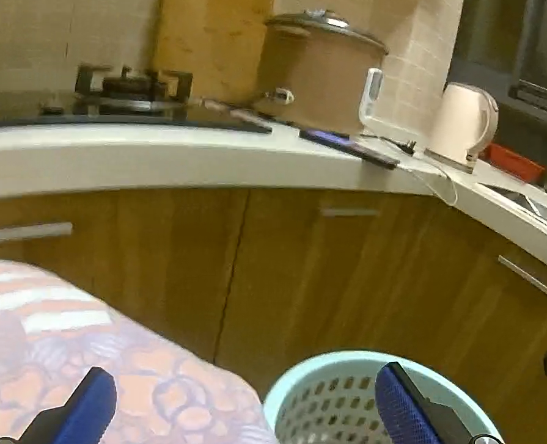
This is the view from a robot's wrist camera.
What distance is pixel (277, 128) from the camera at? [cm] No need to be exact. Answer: 64
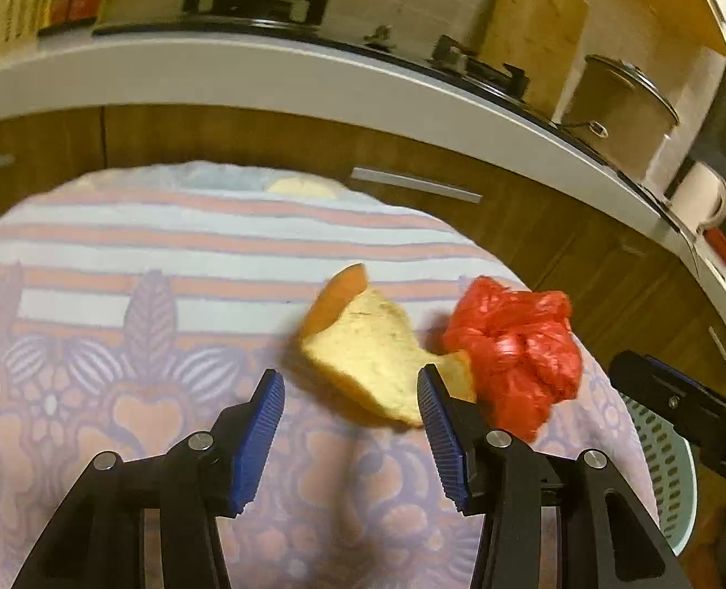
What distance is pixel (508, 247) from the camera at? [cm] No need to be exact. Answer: 42
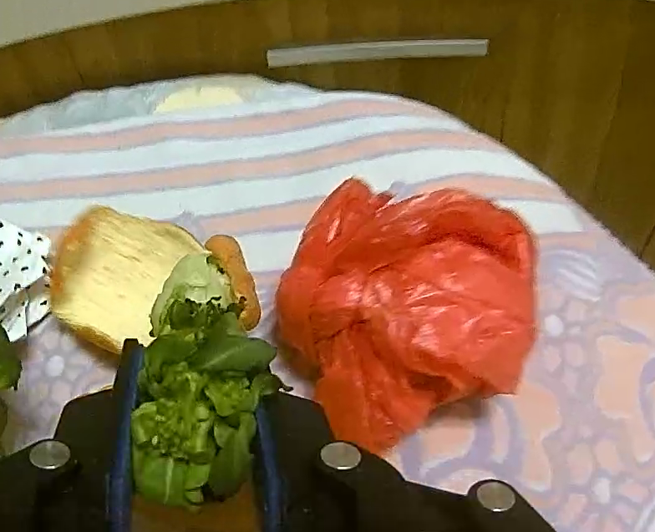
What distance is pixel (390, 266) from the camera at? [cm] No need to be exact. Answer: 16
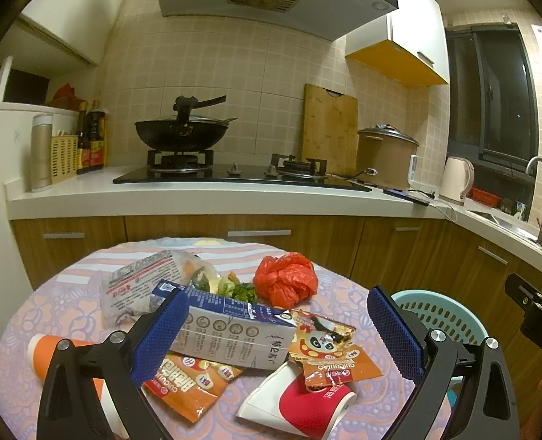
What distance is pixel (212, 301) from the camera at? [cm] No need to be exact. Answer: 18
